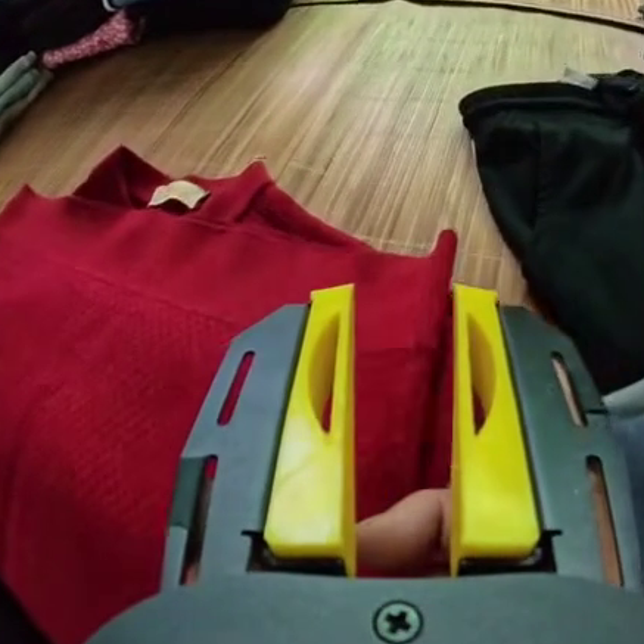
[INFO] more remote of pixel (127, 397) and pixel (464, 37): pixel (464, 37)
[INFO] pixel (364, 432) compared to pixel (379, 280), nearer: pixel (364, 432)
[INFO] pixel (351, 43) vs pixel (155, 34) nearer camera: pixel (351, 43)
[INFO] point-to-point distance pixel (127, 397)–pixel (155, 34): 0.77 meters
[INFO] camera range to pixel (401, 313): 0.24 meters
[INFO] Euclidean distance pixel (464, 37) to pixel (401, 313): 0.42 meters
